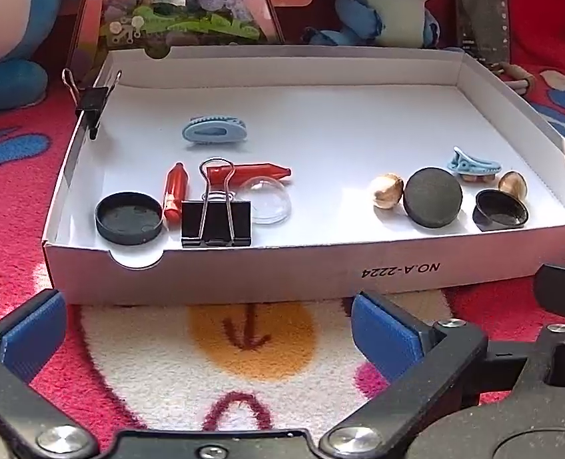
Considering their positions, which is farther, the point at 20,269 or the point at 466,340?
the point at 20,269

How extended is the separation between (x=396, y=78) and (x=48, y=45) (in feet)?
0.974

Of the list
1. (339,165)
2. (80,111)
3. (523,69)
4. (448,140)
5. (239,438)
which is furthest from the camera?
(523,69)

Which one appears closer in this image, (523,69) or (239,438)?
(239,438)

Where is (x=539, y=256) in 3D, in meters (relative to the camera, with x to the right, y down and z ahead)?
(0.134, 0.017, 0.233)

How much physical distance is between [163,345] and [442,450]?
0.151m

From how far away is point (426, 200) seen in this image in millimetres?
264

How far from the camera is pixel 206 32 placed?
36.9 cm

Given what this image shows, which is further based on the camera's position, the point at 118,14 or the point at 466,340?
the point at 118,14

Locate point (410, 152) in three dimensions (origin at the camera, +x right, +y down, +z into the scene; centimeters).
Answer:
(8.6, -4.9, 32.3)

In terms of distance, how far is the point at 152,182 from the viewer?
0.892 feet

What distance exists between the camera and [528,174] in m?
0.318

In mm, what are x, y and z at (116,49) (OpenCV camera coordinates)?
(-130, -143, 362)

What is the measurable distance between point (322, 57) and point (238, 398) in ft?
0.942

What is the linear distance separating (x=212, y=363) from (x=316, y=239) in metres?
0.089

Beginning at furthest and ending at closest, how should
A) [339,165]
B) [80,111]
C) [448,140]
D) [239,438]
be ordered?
[448,140] > [339,165] > [80,111] > [239,438]

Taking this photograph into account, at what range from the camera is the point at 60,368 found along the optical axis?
0.178 meters

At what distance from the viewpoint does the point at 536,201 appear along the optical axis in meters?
0.296

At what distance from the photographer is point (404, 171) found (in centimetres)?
30.6

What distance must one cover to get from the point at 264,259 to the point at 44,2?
0.895 ft

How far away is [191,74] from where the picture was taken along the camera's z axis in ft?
1.207

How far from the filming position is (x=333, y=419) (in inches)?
6.92

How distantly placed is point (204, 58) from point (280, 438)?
0.345 meters
